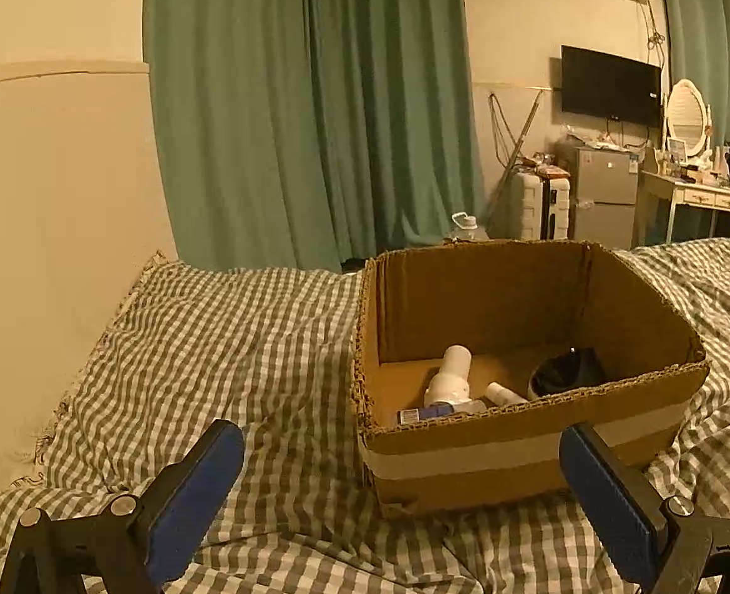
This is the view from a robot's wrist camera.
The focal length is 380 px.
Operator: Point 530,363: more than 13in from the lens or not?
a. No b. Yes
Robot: b
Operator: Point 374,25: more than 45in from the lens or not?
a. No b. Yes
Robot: b
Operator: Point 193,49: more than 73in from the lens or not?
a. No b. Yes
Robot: a
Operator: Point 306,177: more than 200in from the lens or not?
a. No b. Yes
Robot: a
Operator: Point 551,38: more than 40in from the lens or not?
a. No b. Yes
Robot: b
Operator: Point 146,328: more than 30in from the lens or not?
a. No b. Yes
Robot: a
